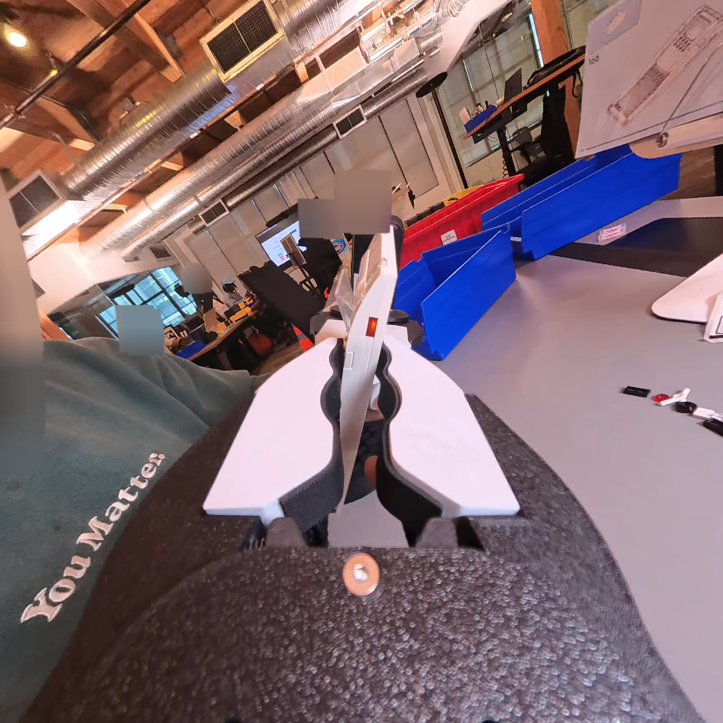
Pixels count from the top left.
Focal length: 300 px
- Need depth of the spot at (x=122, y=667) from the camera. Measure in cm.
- Approx. 4.0 cm
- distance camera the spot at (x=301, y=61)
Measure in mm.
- Approx. 4101 mm
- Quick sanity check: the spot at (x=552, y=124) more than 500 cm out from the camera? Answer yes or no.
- No
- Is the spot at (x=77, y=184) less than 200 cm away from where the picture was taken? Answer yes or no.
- No
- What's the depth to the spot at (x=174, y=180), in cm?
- Approx. 497.7 cm
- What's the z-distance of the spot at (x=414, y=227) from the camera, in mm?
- Approx. 1054 mm
